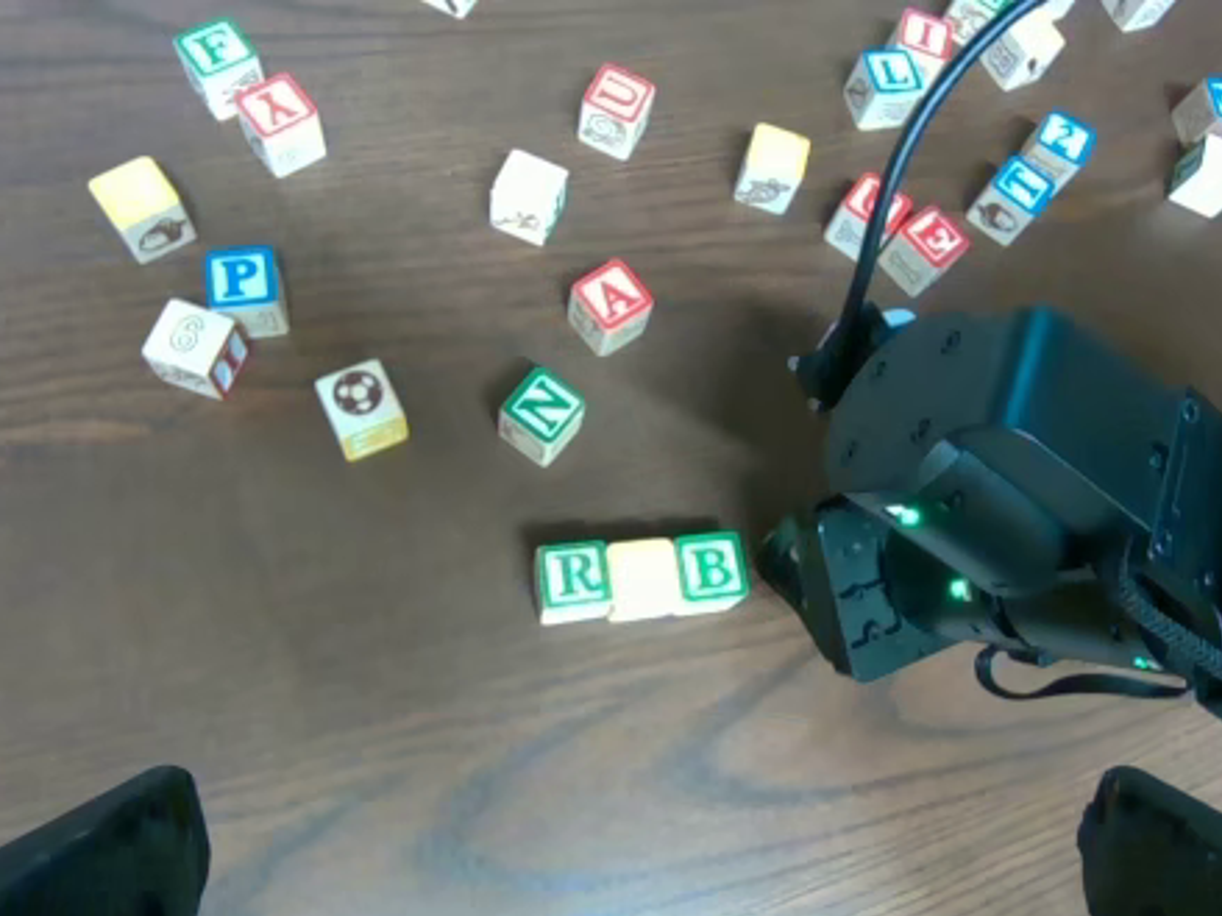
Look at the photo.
A graduated filter darkens the photo progressively toward its bottom edge. Which of the pale yellow-faced cube at (775, 165) or the pale yellow cube at (644, 561) gets darkened more? Return JSON.
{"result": "the pale yellow cube"}
Suppose a haze effect is added that grows stronger toward the top of the picture; which of the pale yellow-faced cube at (775, 165) or the pale yellow cube at (644, 561) looks hazier? Return JSON.
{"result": "the pale yellow-faced cube"}
